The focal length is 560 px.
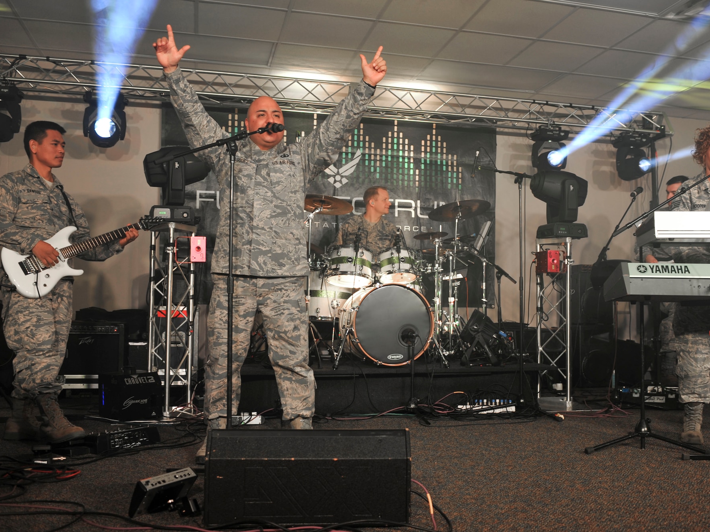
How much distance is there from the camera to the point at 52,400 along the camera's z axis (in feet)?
11.7

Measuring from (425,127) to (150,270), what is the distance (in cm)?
392

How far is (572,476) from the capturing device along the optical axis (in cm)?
274

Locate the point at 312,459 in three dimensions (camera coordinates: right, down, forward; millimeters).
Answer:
(-147, 668, 1924)

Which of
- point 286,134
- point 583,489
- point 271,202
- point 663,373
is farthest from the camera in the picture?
point 286,134

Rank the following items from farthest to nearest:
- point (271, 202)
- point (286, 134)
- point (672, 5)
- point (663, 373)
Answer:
point (286, 134)
point (663, 373)
point (672, 5)
point (271, 202)

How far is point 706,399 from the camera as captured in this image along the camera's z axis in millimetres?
3450

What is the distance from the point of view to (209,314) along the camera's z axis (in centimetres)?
311

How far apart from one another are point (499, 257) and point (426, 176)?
1.46m

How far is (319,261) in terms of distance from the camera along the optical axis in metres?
5.37

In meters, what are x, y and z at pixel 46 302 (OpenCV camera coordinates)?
(-1.98, 0.23, 3.63)

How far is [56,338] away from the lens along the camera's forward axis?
3697mm

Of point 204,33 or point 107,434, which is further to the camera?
point 204,33

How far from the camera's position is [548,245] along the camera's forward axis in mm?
6934

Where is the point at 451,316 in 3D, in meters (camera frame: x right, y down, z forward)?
(0.92, 0.48, 5.25)

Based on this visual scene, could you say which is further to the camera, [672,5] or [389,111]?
[389,111]

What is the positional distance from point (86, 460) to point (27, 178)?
77.2 inches

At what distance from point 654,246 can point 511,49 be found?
3.33 metres

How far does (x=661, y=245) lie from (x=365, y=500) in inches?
98.8

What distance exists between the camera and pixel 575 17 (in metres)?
5.16

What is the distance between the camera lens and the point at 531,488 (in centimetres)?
255

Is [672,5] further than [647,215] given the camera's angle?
Yes

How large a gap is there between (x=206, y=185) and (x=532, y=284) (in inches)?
170
